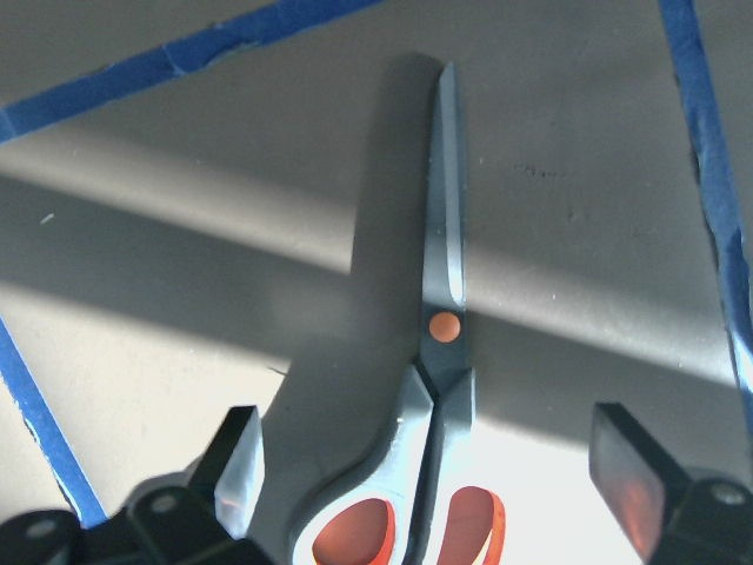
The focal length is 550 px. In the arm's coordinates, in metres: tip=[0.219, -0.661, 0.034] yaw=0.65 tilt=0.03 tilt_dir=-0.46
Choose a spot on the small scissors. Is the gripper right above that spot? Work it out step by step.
Small scissors: at (442, 353)
Where the gripper would land: (421, 385)
Error right in the image ≈ 0.007 m
Error up in the image ≈ 0.010 m
Image right, in the arm's axes = (cos(yaw), sin(yaw)) = (cos(0.65), sin(0.65)) = (0.796, 0.605)
Image up, in the arm's axes = (-sin(yaw), cos(yaw)) = (-0.605, 0.796)
Move = error right × image right + error up × image up = 0.007 × (0.796, 0.605) + 0.010 × (-0.605, 0.796) = (0.000, 0.012) m
New position = tip + move = (0.219, -0.661) + (0.000, 0.012) = (0.219, -0.649) m
Distance to move = √(0.000² + 0.012²) = 0.012 m
Lined up (within 0.02 m)? 0.012 < 0.02, so yes
